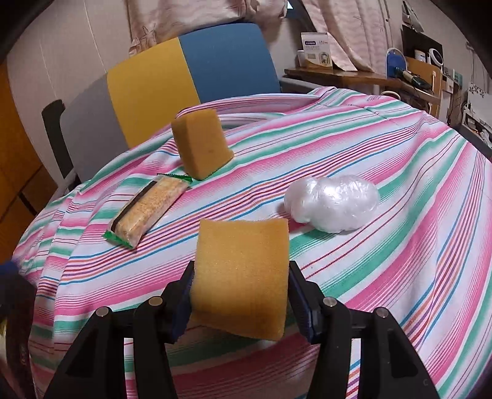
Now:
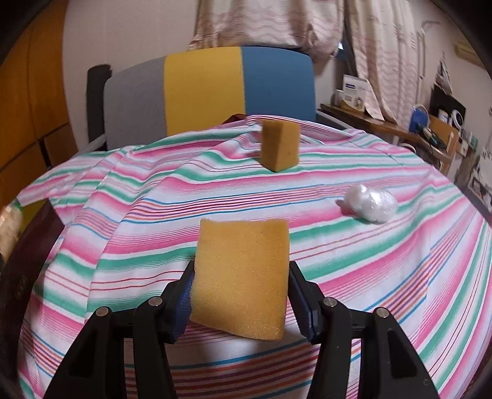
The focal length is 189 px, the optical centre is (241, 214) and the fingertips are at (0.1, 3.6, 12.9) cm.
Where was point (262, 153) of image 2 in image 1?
[182, 159]
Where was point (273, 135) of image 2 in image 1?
[182, 136]
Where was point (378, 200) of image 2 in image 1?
[338, 198]
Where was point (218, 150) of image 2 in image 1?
[138, 172]
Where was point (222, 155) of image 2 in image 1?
[143, 175]
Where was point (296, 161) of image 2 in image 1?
[228, 156]
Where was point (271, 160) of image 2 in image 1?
[192, 167]
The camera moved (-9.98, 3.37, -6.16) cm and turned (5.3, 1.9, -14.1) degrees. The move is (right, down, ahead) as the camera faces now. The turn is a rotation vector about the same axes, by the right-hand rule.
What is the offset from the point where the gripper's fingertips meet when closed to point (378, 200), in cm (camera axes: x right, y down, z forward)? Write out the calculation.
In image 1: (338, 198)
Lens distortion: too large to triangulate
Estimated depth ≈ 18.5 cm
Right of the camera ≈ 16.5 cm
Down from the camera ≈ -1.7 cm
From the fingertips = (right, down, depth) - fingertips = (16.5, -1.7, 18.5) - (0.1, 3.6, 12.9) = (16.4, -5.3, 5.6) cm
If I closed now, would that point be between the fingertips? no
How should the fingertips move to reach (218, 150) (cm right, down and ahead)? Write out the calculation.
In image 1: (138, 172)
Lens distortion: too large to triangulate
Estimated depth ≈ 29.9 cm
Right of the camera ≈ -3.9 cm
Down from the camera ≈ -10.6 cm
From the fingertips = (right, down, depth) - fingertips = (-3.9, -10.6, 29.9) - (0.1, 3.6, 12.9) = (-4.0, -14.2, 17.0) cm
If I closed now, would that point be between the fingertips? no
